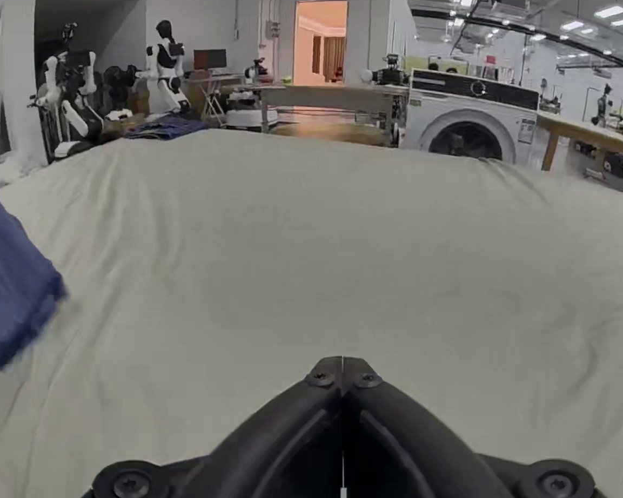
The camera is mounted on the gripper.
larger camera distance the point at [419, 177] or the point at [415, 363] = The point at [419, 177].
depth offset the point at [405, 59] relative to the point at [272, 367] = 6099 millimeters.
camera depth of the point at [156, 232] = 428 millimeters.
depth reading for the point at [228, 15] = 4829 millimeters.
